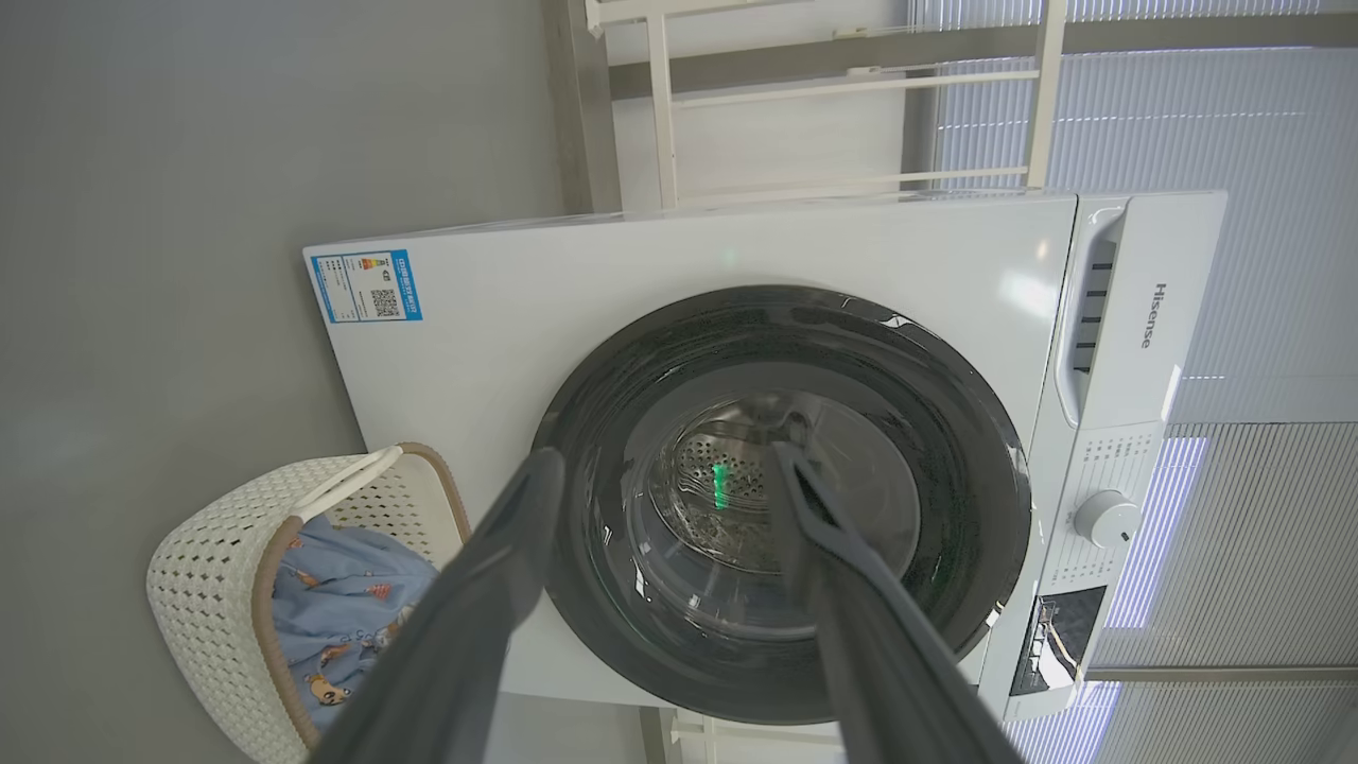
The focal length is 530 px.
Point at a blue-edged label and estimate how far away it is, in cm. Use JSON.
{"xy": [365, 279], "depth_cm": 47.5}
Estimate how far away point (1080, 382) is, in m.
0.41
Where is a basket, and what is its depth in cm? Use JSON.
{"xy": [195, 558], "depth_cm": 35.4}
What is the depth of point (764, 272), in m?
0.42
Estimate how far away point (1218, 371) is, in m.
1.09
